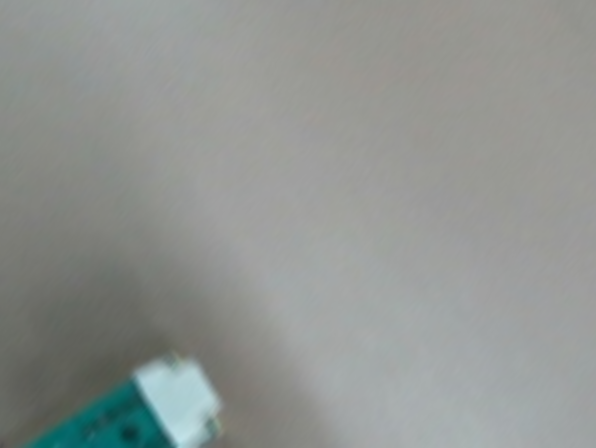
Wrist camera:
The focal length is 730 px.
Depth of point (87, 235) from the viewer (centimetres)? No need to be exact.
38 cm

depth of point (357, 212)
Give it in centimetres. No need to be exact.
38 cm

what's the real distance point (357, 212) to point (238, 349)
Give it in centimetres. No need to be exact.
9 cm

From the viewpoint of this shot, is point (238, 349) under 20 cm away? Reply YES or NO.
NO

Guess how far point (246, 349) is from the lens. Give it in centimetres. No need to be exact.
37 cm

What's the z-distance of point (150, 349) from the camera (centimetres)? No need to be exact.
37 cm

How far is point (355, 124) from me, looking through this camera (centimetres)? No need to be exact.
39 cm

